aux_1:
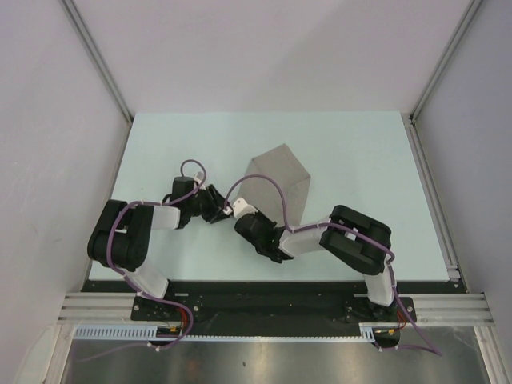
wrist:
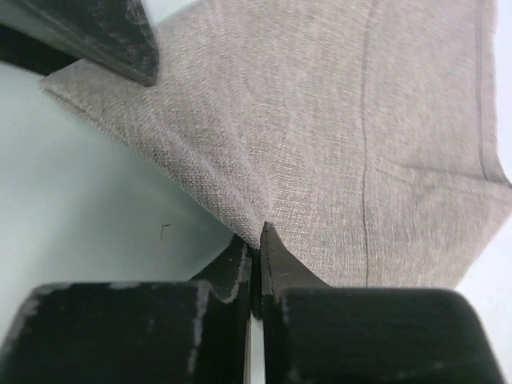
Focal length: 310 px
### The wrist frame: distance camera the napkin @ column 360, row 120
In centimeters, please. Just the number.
21

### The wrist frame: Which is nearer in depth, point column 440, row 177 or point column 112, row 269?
point column 112, row 269

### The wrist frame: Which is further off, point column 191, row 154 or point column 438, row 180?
point column 438, row 180

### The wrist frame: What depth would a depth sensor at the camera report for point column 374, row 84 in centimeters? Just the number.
22

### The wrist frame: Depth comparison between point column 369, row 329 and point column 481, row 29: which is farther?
point column 481, row 29

